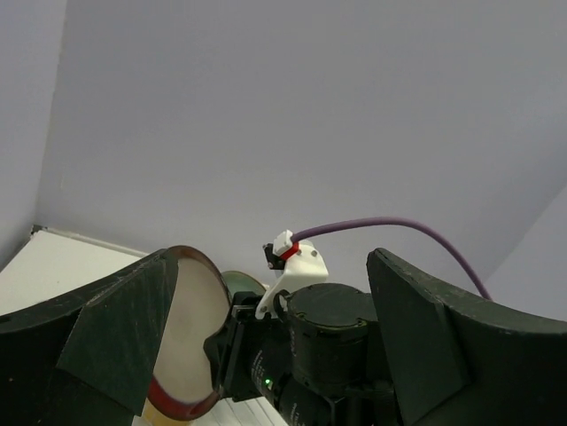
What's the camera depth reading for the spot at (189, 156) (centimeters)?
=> 73.0
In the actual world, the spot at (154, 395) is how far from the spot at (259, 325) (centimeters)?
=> 17.2
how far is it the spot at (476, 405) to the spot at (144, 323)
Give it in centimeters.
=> 9.8
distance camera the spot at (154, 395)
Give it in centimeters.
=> 37.6
